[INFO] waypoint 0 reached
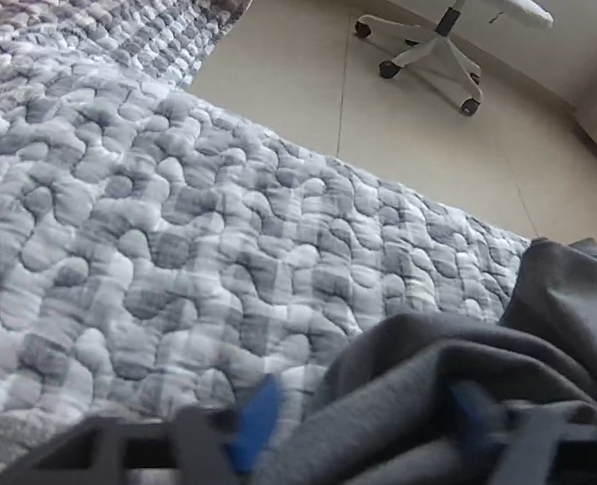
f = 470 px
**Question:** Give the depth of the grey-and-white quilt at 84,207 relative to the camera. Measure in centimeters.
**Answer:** 18.4 cm.

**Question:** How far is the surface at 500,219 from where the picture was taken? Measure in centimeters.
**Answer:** 115.0 cm.

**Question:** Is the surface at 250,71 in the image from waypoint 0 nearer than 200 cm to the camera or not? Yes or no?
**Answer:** Yes.

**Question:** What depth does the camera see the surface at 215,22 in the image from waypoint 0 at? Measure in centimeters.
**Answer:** 53.5 cm.

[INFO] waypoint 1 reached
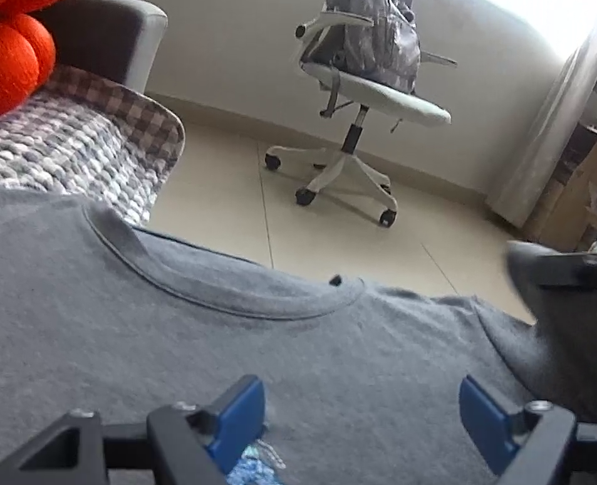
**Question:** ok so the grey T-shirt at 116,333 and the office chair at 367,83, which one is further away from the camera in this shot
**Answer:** The office chair.

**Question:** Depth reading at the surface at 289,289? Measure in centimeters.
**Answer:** 27.1 cm.

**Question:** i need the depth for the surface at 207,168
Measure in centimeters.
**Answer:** 161.2 cm.

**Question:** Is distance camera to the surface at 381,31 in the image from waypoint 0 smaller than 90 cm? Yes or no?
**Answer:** No.

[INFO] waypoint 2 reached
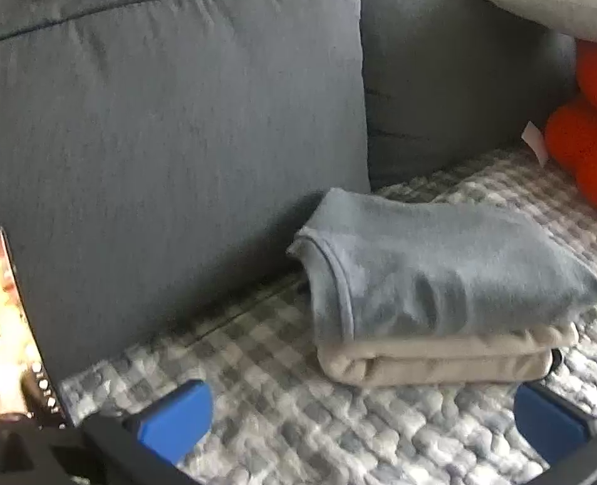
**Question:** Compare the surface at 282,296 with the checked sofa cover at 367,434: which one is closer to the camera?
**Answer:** The checked sofa cover at 367,434.

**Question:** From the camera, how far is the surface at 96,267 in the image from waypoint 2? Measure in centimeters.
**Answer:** 35.5 cm.

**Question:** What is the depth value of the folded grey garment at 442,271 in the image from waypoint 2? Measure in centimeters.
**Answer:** 32.8 cm.

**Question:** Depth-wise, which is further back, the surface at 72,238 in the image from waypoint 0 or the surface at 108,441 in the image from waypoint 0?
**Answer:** The surface at 72,238 in the image from waypoint 0.

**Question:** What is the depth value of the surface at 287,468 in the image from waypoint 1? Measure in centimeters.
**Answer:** 16.0 cm.

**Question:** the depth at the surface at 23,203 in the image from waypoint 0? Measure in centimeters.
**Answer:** 17.2 cm.

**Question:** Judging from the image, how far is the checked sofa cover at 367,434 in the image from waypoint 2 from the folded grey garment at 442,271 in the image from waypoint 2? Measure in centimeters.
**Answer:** 13.3 cm.

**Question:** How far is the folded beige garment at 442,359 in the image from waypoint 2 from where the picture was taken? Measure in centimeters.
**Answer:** 34.2 cm.

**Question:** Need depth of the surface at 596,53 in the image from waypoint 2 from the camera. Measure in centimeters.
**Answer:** 49.2 cm.

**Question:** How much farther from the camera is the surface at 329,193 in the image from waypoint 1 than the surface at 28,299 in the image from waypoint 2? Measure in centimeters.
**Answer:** 145.4 cm.

